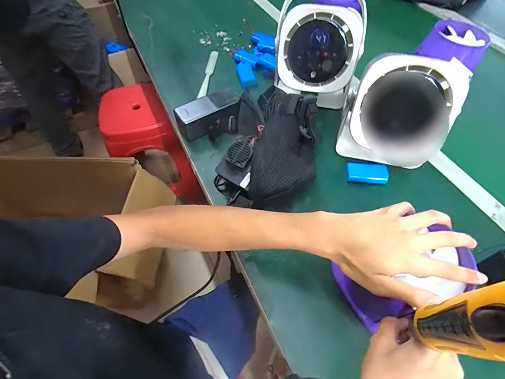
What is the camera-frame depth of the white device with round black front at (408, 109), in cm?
45.4
